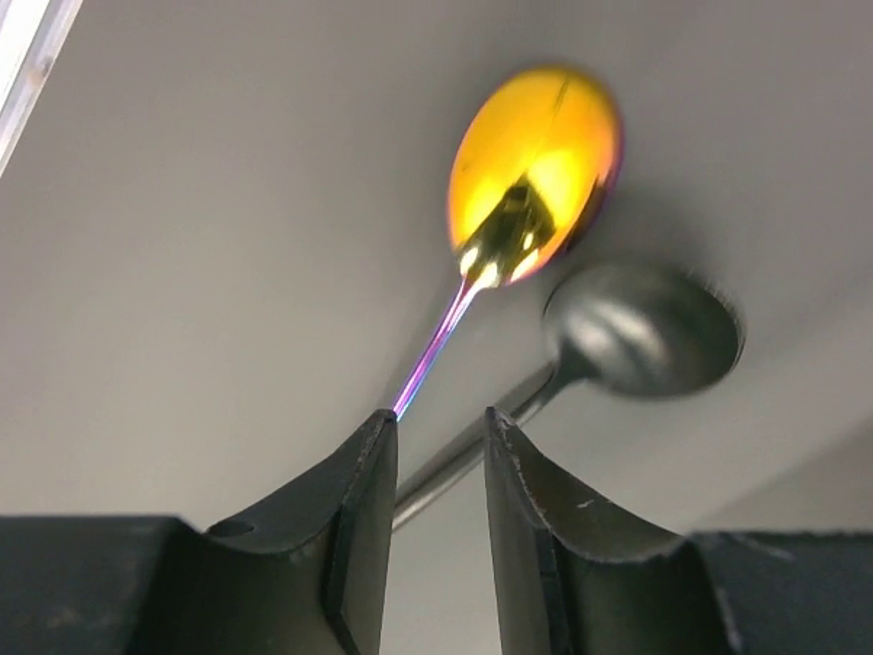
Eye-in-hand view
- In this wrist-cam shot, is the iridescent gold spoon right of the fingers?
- Yes.
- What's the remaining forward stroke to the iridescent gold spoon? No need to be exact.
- Approximately 40 millimetres.
